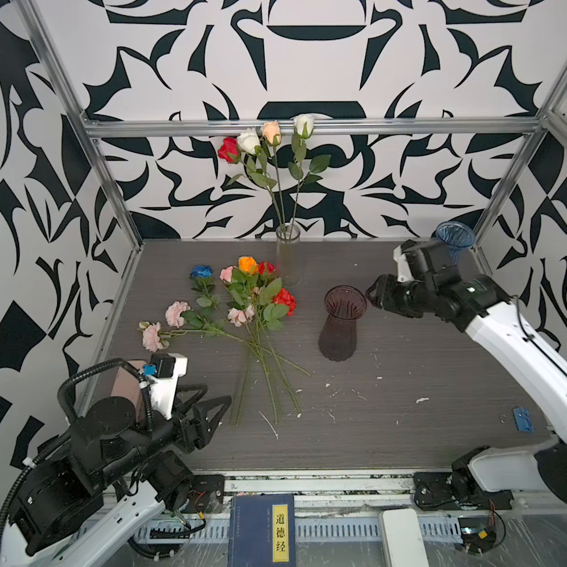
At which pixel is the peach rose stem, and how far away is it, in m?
(271, 131), 0.884 m
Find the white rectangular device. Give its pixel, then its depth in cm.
(402, 536), 66.4 cm
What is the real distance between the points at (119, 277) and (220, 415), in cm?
81.1
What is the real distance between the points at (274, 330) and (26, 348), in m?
0.573
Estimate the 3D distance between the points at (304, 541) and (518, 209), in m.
1.047
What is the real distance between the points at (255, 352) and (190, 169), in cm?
57.7
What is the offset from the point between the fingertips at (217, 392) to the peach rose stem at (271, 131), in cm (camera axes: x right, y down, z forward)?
8.1, -56.2, 25.7
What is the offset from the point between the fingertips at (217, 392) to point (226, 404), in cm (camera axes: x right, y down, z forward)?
2.1, 0.9, -3.3
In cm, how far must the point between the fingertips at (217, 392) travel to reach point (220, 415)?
5.2
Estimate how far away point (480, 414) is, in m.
0.866
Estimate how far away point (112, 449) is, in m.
0.442
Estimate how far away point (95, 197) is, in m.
1.053
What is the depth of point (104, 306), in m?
1.097
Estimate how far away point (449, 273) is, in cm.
57.9
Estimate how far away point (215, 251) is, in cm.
123.5
